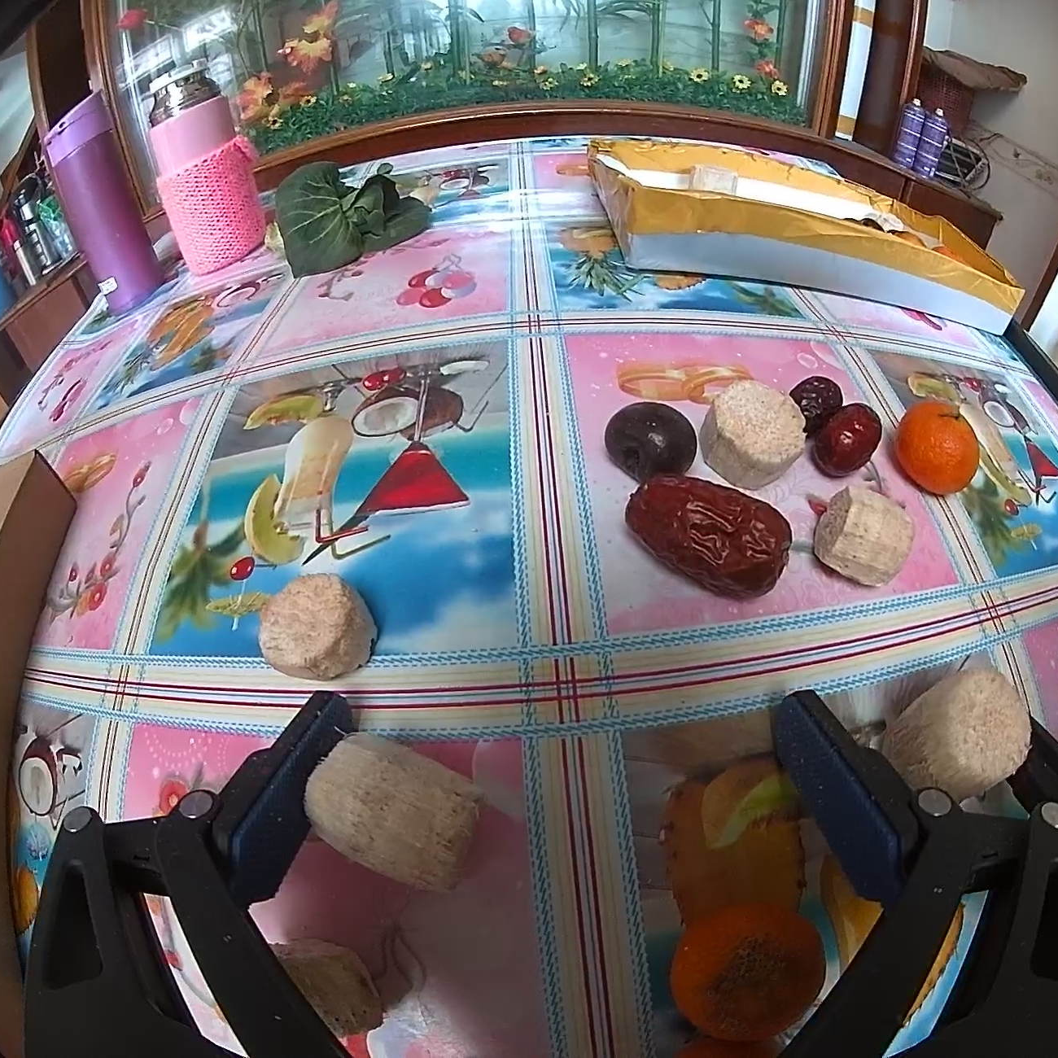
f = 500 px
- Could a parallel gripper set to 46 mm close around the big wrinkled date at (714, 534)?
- Yes
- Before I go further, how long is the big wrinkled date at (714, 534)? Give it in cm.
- About 4.3 cm
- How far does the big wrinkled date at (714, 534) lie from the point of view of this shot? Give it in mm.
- About 117 mm
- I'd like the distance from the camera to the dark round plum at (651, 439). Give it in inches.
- About 5.4 in
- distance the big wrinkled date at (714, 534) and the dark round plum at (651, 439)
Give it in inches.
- About 1.5 in
